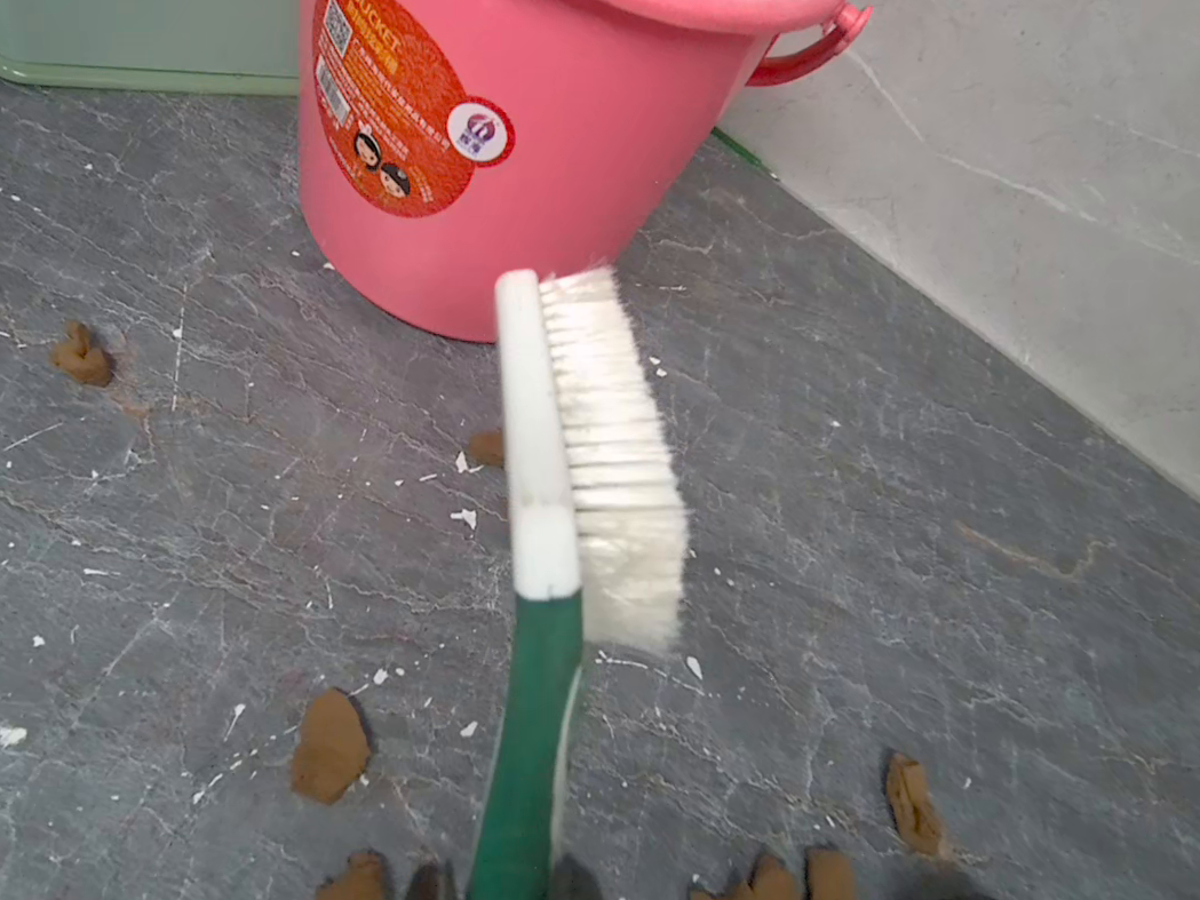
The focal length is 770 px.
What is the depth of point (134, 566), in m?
0.267
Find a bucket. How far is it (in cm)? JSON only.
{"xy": [587, 98], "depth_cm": 24.4}
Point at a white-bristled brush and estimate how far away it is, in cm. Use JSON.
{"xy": [603, 440], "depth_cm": 13.3}
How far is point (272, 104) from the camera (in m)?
0.400
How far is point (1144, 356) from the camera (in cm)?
51.0
